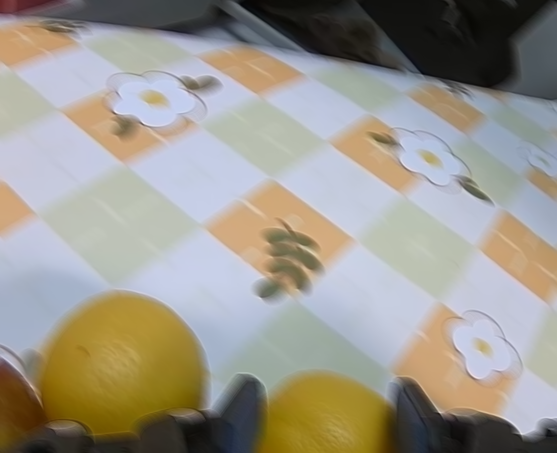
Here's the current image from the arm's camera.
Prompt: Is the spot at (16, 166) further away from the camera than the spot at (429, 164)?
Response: No

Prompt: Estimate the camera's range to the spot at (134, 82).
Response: 12.6 inches

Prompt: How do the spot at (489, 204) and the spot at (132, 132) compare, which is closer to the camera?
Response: The spot at (132, 132)

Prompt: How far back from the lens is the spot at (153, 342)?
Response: 6.1 inches

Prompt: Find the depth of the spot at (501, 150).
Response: 15.5 inches

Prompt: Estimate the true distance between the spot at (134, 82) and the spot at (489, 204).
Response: 9.4 inches

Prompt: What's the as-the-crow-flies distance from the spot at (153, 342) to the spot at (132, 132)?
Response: 6.4 inches

